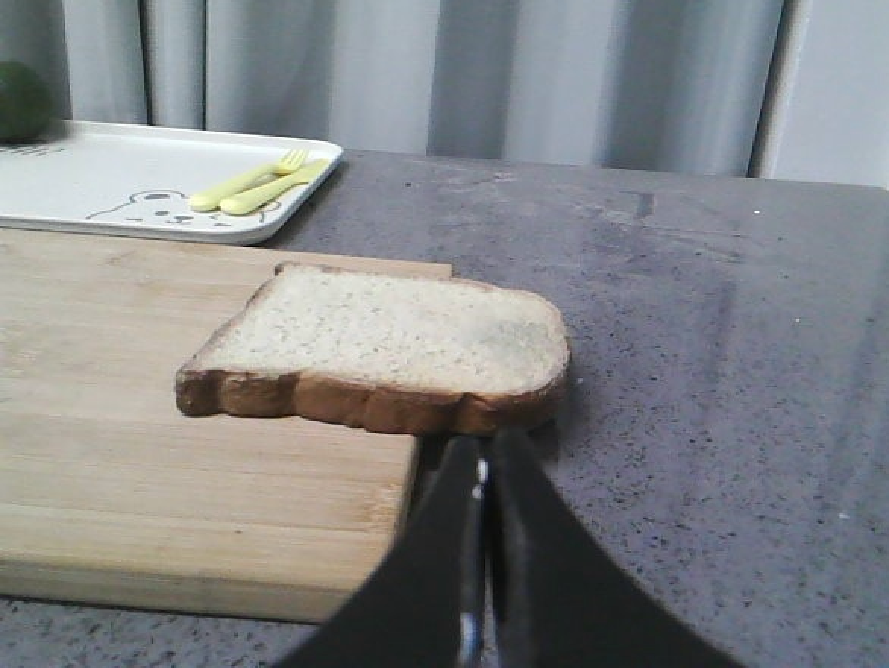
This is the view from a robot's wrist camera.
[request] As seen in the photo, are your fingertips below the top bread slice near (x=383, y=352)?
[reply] yes
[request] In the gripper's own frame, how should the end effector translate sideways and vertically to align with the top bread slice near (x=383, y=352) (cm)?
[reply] 4.2 to the left, 5.3 down
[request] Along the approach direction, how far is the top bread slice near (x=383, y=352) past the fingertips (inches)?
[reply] 6.3
